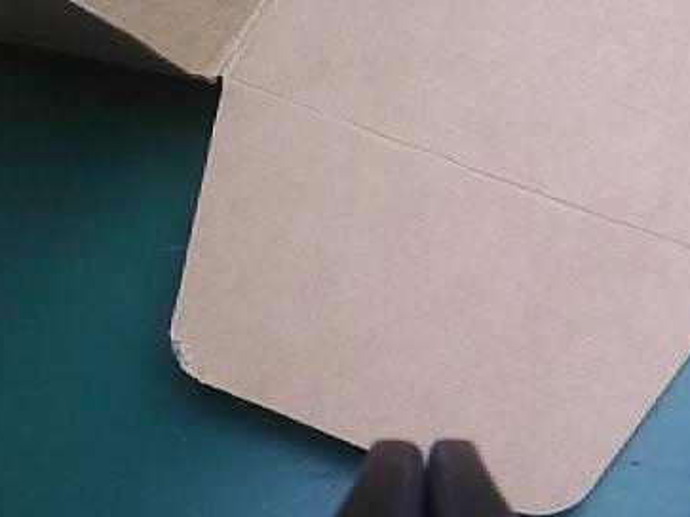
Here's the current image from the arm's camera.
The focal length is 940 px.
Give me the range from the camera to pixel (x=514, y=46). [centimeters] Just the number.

32.9

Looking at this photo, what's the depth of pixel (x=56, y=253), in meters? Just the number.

0.300

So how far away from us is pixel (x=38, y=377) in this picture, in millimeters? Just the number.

279

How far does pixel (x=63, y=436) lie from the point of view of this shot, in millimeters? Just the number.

270

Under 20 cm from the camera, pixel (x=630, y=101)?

No

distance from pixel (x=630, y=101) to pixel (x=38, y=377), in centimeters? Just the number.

20.8

